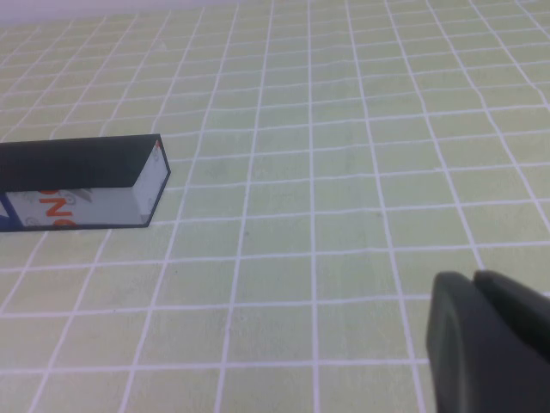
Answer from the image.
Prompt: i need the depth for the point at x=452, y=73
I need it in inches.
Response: 19.1in

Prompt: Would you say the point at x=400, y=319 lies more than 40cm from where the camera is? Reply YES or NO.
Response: NO

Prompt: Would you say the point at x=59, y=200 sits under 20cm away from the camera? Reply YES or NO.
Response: NO

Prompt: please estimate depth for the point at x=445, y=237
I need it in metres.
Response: 0.326m

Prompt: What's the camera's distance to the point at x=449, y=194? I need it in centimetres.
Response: 35.6cm

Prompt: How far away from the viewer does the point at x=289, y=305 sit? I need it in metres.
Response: 0.302m

